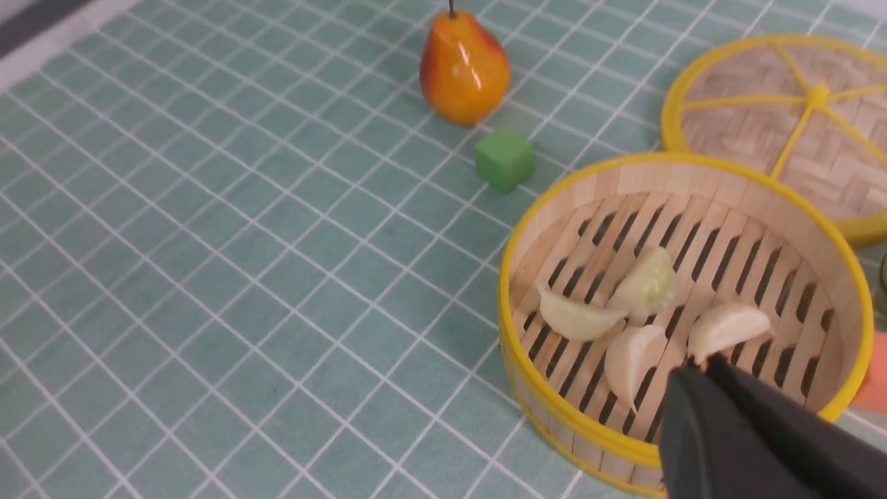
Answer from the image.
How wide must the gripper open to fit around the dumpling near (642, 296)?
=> About 3.3 centimetres.
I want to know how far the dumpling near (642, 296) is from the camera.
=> About 41.8 centimetres.
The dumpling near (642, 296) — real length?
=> About 4.7 centimetres.
